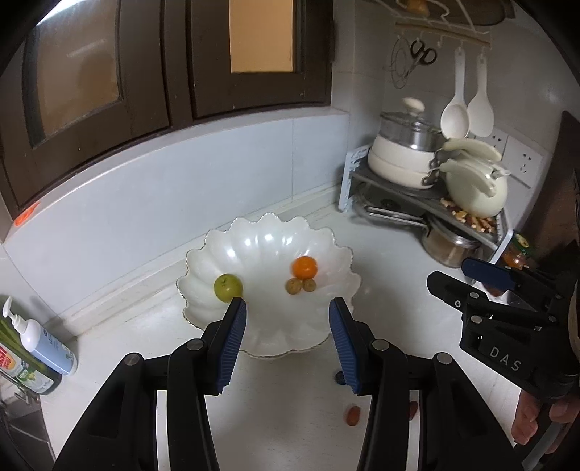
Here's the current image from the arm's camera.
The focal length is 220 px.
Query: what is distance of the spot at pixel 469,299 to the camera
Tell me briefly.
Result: The depth of the spot at pixel 469,299 is 99 mm.
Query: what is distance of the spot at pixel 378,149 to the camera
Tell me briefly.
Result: The depth of the spot at pixel 378,149 is 426 mm.
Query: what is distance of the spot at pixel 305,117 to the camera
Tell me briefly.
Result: The depth of the spot at pixel 305,117 is 402 mm.
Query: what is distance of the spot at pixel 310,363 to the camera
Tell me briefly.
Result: The depth of the spot at pixel 310,363 is 293 mm.
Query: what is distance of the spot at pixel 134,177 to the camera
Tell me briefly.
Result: The depth of the spot at pixel 134,177 is 263 mm.
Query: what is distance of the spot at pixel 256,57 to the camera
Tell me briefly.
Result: The depth of the spot at pixel 256,57 is 327 mm.
